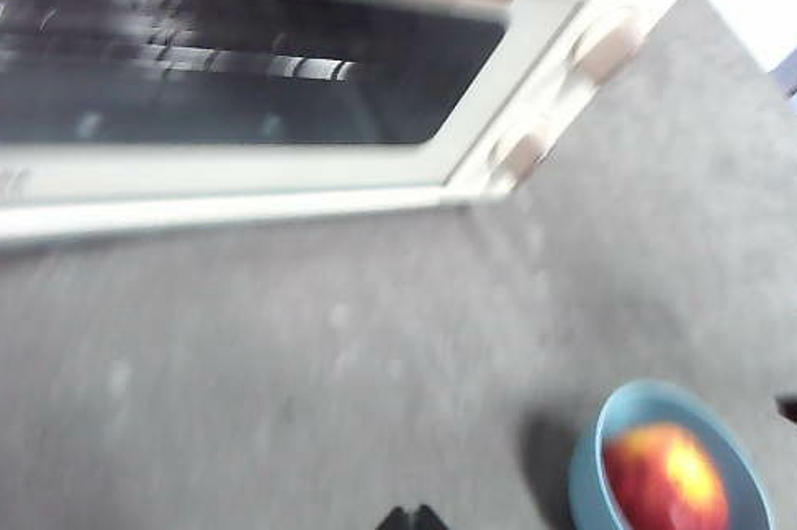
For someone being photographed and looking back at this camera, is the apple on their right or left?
left

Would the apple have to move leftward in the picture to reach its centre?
yes

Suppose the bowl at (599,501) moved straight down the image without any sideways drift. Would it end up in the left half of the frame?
no

